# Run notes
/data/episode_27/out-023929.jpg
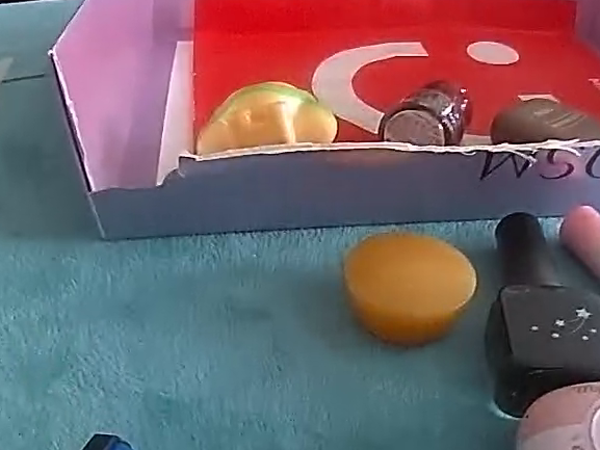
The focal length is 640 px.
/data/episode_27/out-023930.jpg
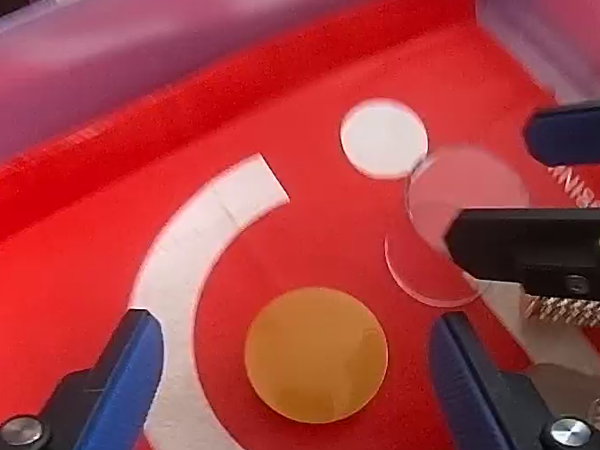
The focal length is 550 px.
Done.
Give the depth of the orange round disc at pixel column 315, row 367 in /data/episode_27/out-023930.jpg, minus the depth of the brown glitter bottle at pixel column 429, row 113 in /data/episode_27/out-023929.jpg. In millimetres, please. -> -99
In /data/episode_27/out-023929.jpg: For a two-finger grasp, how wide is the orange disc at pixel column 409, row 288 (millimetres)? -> 37
